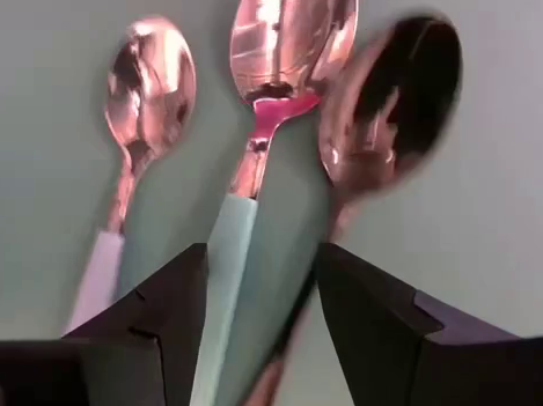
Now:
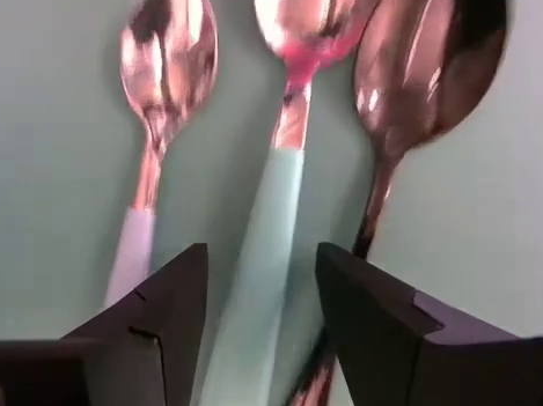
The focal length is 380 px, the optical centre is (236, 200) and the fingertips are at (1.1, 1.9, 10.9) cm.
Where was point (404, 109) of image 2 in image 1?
[356, 161]
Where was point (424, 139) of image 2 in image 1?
[378, 186]
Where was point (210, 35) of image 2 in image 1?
[187, 87]
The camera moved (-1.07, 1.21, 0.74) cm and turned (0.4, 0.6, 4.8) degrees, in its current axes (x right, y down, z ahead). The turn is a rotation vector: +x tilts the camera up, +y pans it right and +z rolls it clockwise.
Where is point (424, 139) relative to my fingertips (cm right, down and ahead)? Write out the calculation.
Match in image 1: (378, 186)
Lens distortion: small
With the camera's turn undone = (378, 186) rotated by (-0.4, -0.6, -4.8) degrees = (372, 177)
Parallax in x = 372 − 424 = -52 px
Pixels from centre = 372 − 236 = 136 px
Depth = (focal length × move right − pixels from centre × move ahead) / parallax = (380 × (-1.07) − 136 × 0.74) / (-52) = (-406.6 − 100.64) / (-52) = -507.24 / (-52) = 9.8 cm
Right of the camera = (x − centre x) × depth / focal length = (424 − 236) × 9.8 / 380 = 4.8 cm
Down from the camera = (y − centre y) × depth / focal length = (139 − 200) × 9.8 / 380 = -1.6 cm
Offset = (right, down, depth) − fingertips = (4.8, -1.6, 9.8) − (1.1, 1.9, 10.9) = (3.7, -3.5, -1.1) cm
Would the fingertips close on that exact spot? no
